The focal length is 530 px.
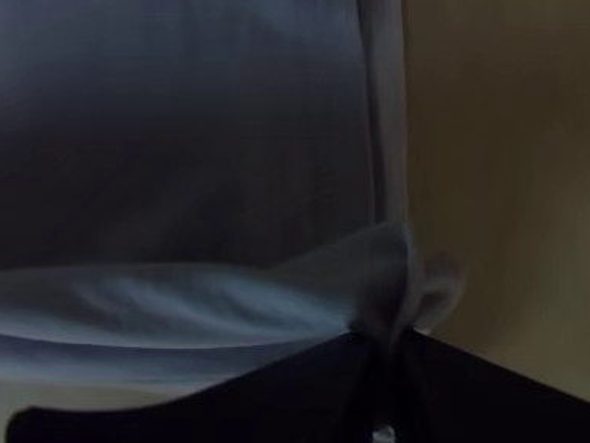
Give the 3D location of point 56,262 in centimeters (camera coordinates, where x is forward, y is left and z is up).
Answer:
(18.6, 9.0, -1.6)

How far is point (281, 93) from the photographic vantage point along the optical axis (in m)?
0.162

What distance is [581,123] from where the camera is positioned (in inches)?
5.94

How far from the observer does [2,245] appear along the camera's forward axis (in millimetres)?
189

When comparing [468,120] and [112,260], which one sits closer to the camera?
[468,120]

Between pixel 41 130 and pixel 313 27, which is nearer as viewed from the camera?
pixel 313 27

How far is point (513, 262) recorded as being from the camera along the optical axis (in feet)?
0.537

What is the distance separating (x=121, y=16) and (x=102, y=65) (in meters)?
0.018

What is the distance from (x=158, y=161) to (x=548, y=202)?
12.8 cm

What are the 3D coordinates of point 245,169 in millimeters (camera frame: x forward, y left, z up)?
(168, 16, 16)

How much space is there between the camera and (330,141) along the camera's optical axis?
163mm

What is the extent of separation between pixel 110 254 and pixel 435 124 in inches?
4.68

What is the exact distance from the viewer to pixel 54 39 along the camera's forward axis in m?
0.169

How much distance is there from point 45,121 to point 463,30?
0.481 feet

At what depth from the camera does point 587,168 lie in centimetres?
15.4

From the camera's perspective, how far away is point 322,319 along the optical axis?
117mm

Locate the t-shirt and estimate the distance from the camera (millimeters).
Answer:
(62, 113), 174 millimeters
